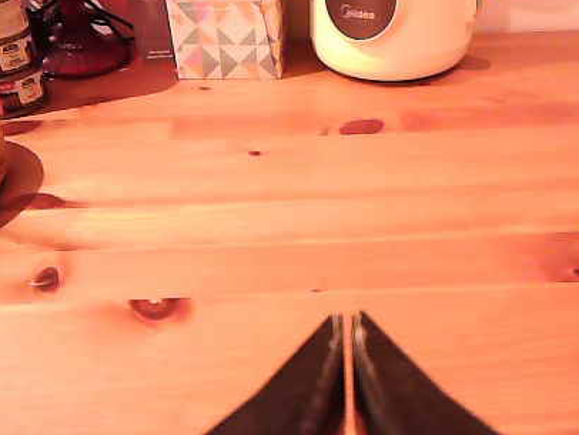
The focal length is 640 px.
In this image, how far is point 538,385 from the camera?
0.28 metres

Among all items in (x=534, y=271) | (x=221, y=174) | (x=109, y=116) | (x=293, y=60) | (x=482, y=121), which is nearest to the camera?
(x=534, y=271)

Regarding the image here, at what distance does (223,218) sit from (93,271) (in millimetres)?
83

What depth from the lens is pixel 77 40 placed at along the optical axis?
2.049 ft

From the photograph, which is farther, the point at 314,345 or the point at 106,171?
the point at 106,171

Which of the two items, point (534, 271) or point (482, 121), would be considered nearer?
point (534, 271)

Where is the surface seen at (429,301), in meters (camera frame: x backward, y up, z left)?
(-0.334, -0.044, -0.073)

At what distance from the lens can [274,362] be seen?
308 mm

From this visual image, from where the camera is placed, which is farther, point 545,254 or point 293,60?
point 293,60

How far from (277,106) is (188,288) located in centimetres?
23.4

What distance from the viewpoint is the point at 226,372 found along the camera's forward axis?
30.4 centimetres

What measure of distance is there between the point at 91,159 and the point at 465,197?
272 mm

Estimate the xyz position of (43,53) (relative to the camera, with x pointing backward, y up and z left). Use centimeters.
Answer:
(-63.5, 16.0, 23.9)

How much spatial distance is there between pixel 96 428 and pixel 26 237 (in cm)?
16.4

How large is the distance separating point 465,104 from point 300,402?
46.9cm

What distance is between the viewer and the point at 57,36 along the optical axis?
0.62 m

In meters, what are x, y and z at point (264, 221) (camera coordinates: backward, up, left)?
(-0.404, -0.003, 0.016)

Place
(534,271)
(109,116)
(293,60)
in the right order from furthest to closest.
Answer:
(293,60), (109,116), (534,271)

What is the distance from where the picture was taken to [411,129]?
1.615ft

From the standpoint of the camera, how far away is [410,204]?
0.41 m

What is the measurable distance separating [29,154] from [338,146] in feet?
0.77

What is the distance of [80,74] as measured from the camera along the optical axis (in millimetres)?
619

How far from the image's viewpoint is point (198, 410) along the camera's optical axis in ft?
0.95
